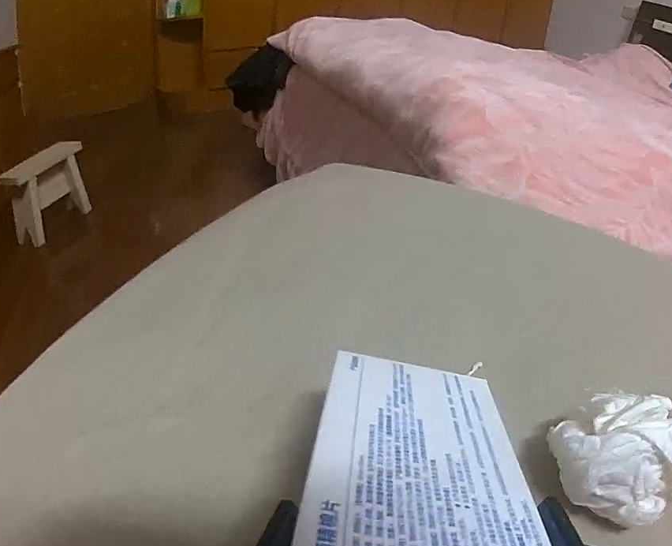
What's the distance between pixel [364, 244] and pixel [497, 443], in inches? 7.9 inches or so.
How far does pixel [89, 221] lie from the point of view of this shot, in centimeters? About 157.5 centimeters from the camera.
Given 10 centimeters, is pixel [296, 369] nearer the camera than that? no
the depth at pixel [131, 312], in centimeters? Approximately 25.1 centimeters.
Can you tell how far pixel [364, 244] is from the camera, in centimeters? Close to 30.9 centimeters.
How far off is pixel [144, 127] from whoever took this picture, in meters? That's 2.572 meters.
